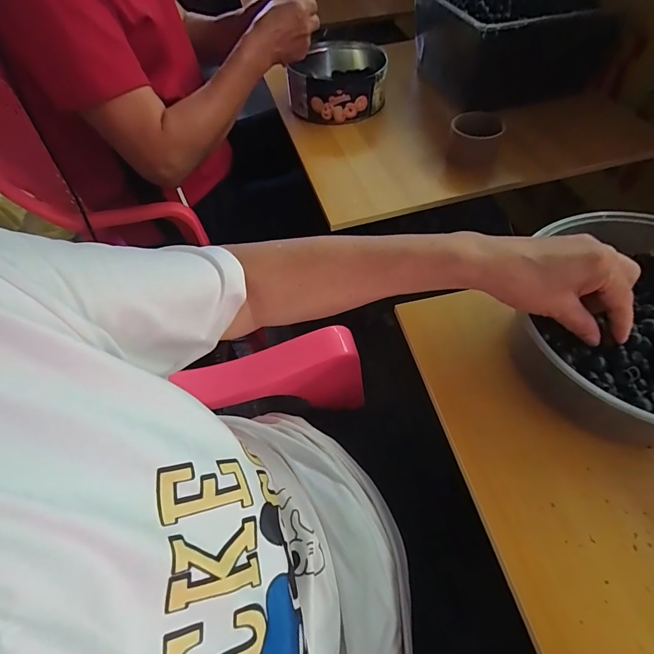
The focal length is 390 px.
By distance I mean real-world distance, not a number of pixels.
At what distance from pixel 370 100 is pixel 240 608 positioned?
80.1cm

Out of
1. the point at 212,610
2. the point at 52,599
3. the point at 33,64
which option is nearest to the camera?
the point at 52,599

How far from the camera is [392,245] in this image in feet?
1.030

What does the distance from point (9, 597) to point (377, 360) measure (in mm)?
914

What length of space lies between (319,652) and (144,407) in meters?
0.218

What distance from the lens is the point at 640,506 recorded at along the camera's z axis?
1.055 feet

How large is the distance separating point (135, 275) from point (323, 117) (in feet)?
2.075

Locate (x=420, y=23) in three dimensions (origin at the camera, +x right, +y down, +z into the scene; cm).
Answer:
(23.0, -75.0, 95.4)

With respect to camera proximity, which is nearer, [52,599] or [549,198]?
[52,599]

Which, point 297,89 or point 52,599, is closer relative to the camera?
point 52,599

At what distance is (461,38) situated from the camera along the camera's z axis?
771mm

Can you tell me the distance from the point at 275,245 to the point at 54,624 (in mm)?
279

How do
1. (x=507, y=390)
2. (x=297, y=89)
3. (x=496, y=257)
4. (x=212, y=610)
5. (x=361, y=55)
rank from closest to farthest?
(x=212, y=610) → (x=496, y=257) → (x=507, y=390) → (x=297, y=89) → (x=361, y=55)

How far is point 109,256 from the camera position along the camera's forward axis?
261mm

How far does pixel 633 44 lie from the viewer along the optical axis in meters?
0.762

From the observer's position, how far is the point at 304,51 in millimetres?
647

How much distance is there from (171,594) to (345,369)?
334mm

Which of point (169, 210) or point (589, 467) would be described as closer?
point (589, 467)

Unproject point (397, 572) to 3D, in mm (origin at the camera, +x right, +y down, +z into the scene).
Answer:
(67, 231, 364)

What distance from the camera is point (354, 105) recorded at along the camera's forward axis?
73.3 cm

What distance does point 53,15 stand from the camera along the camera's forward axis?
1.816ft

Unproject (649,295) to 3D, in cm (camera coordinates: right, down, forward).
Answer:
(33.2, -3.2, 39.8)

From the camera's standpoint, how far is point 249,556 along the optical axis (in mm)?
233
